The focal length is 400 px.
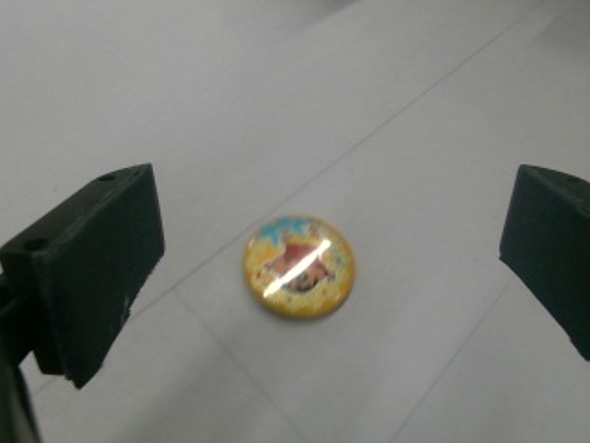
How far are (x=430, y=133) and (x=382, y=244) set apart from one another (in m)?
0.07

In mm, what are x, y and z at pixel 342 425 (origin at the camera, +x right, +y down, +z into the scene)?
(16, 69, 134)

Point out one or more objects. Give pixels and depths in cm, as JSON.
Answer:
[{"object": "small round domed badge", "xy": [301, 268], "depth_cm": 15.5}]

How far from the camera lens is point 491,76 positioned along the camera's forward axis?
232mm

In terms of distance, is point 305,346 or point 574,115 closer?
point 305,346

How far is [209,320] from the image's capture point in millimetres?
149

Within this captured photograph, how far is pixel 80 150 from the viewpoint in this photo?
7.24 inches

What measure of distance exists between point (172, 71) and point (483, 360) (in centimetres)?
20.1

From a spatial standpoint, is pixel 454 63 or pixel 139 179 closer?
pixel 139 179

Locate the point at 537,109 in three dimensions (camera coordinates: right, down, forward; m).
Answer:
(0.137, -0.063, 0.221)

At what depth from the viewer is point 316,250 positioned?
15.9 centimetres

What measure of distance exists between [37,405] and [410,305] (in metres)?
0.13

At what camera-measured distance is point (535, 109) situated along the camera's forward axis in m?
0.22

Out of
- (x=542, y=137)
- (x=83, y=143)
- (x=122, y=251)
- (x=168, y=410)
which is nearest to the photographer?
(x=122, y=251)

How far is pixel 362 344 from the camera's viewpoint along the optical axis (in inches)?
5.85

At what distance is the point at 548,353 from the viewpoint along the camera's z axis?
0.498ft

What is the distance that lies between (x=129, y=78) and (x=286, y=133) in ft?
0.29

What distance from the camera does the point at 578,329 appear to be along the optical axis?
7.2 centimetres
